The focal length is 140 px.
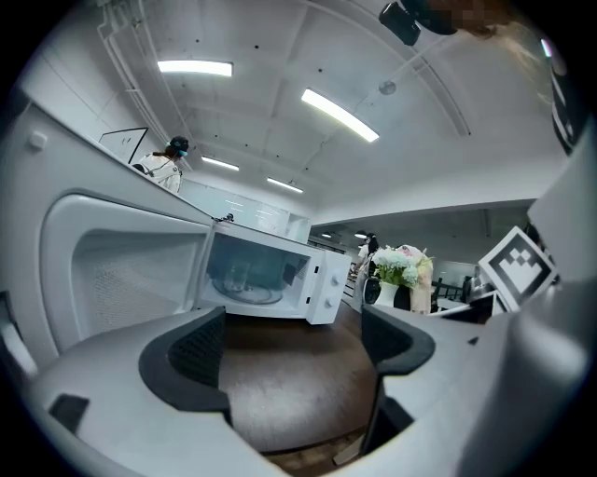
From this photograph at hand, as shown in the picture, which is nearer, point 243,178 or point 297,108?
point 297,108

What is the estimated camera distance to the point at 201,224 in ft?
0.716

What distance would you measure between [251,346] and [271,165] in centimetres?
542.3

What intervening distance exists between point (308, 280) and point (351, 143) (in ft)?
12.529

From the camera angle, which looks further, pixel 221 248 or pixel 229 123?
pixel 229 123

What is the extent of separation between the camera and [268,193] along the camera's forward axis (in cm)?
536.8

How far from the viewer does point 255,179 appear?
5.175 m

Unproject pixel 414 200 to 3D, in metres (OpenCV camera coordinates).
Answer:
(2.239, -0.729, 2.199)

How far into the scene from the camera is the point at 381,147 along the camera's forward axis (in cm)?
265.5

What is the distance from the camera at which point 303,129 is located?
300.3cm

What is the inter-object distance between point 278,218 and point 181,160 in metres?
4.041

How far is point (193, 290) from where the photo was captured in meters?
0.255

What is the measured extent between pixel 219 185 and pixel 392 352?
5.848 metres

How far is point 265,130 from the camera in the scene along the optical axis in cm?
325.7

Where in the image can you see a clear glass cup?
[238, 277]

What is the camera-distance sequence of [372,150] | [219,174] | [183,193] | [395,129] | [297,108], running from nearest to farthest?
[395,129]
[297,108]
[372,150]
[183,193]
[219,174]

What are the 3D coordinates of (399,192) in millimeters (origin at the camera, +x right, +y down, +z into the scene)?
(2166, -987, 2536)

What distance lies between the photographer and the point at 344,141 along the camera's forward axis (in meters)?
3.000
